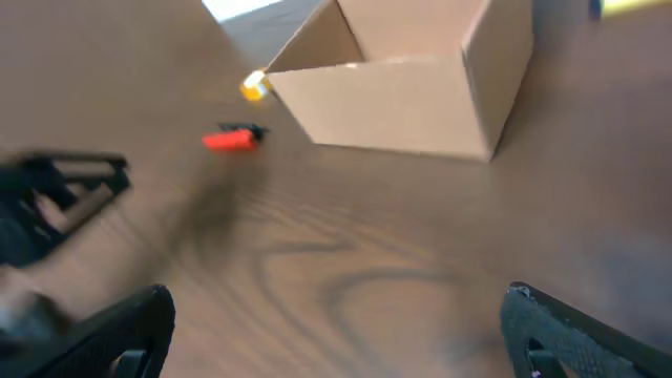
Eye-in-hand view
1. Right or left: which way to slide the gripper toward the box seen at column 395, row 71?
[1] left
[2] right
2
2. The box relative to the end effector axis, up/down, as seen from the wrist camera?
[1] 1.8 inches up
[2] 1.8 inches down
1
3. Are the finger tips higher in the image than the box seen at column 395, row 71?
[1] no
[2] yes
1
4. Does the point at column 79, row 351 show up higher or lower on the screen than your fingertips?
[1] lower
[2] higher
1
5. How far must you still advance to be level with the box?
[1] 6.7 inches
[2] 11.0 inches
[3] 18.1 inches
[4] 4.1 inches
1
